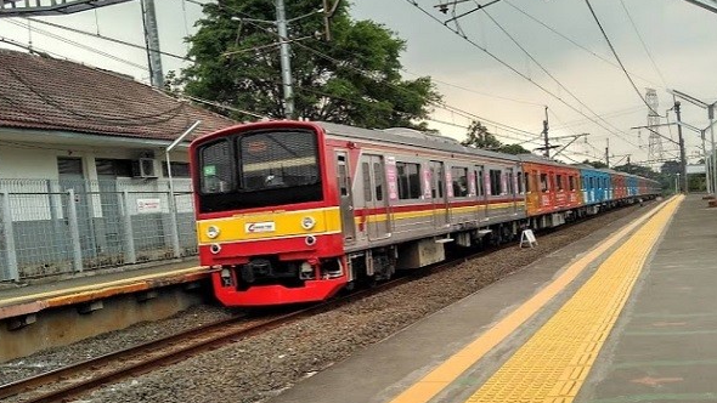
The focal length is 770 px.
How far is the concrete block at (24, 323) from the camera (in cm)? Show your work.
Endpoints: (7, 326), (37, 318)
Real span ≈ 39.9 cm
Apparent span = sqrt((37 - 7)^2 + (326 - 318)^2) = 31 px
Depth = focal length * real span / apparent span = 770 * 39.9 / 31 = 991.1 cm
